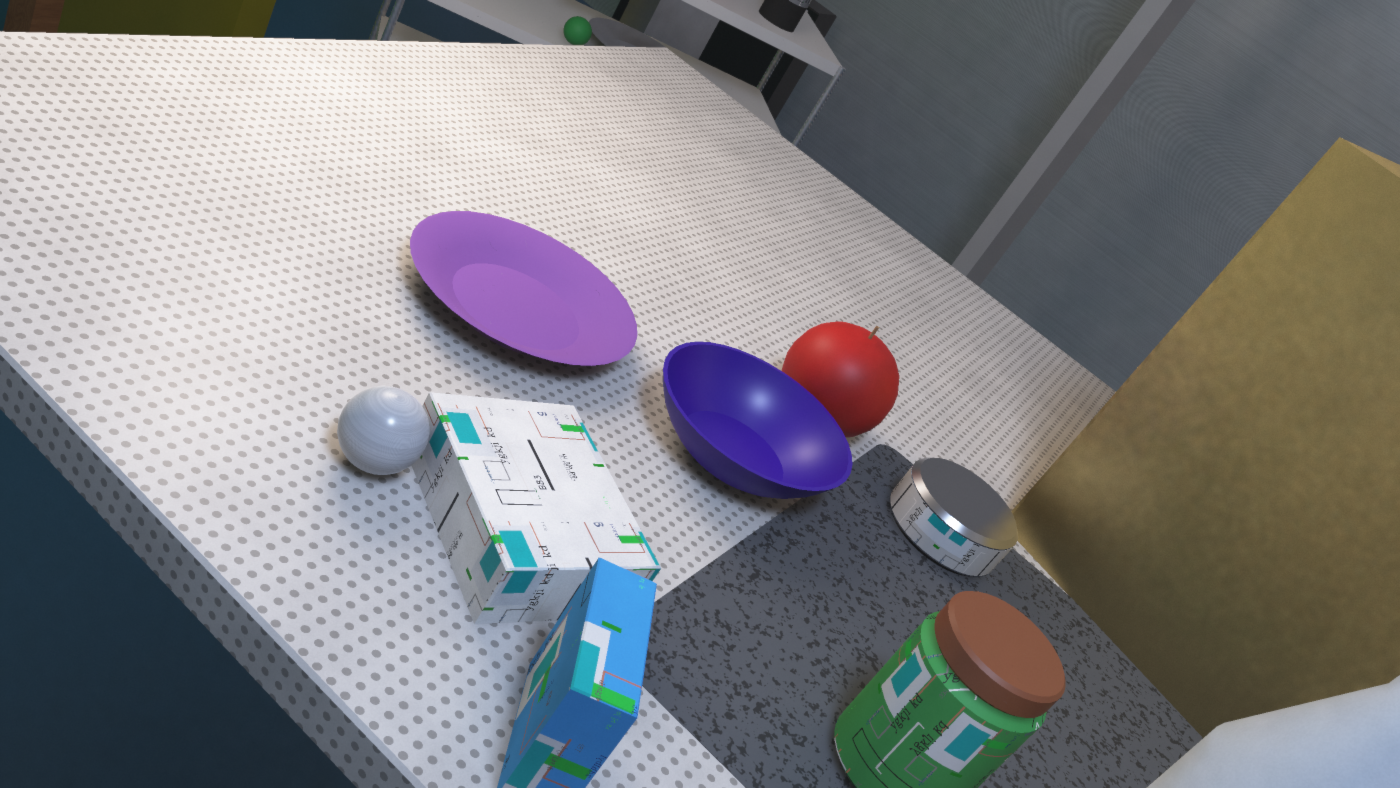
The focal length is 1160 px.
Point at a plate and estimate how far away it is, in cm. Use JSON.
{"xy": [523, 288], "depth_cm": 76.5}
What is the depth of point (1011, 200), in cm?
228.7
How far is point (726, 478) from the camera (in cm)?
68.5
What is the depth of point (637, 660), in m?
0.448
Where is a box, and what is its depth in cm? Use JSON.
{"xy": [582, 683], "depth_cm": 42.4}
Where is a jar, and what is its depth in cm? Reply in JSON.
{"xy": [951, 699], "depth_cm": 51.7}
